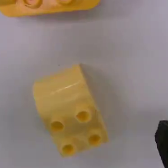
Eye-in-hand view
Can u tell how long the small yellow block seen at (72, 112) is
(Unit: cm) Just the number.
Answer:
4.8
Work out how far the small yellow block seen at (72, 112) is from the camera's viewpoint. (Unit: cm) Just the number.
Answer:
9.7
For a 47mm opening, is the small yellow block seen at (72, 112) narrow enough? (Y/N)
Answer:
Y
